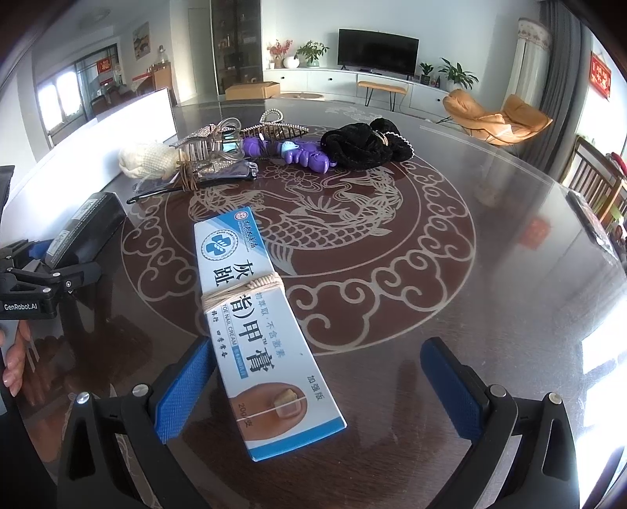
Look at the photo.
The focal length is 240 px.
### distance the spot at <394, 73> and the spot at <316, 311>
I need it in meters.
2.947 meters.

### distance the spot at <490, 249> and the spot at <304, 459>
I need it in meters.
0.208 meters.

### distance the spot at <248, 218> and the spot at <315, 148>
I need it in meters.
0.127 meters.

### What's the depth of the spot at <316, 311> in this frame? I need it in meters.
0.137 meters.

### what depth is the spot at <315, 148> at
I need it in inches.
8.9 inches.

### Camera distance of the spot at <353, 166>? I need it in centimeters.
21.9 centimeters.

